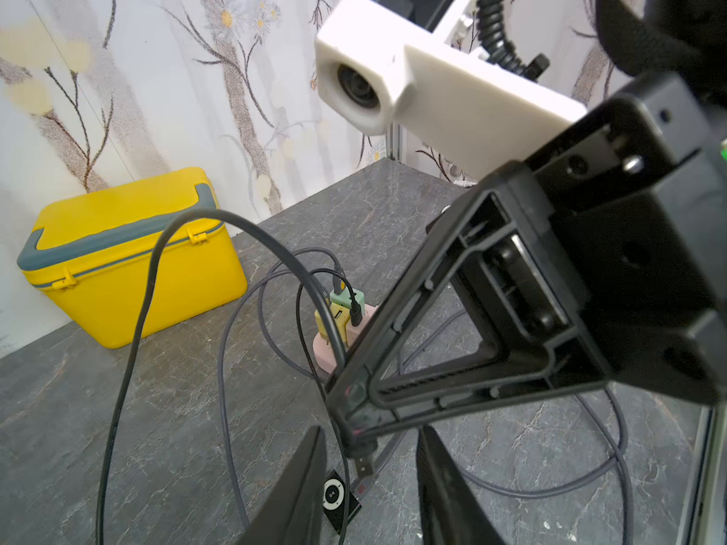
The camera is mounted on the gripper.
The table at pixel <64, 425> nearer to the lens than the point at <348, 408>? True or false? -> false
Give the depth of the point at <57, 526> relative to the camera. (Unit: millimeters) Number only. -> 291
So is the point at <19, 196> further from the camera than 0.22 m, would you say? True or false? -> true
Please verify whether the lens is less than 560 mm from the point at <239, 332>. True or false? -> true
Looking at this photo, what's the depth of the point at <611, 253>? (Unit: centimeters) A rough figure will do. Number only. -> 8
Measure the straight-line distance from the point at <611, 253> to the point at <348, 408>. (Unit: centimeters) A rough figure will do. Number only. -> 8
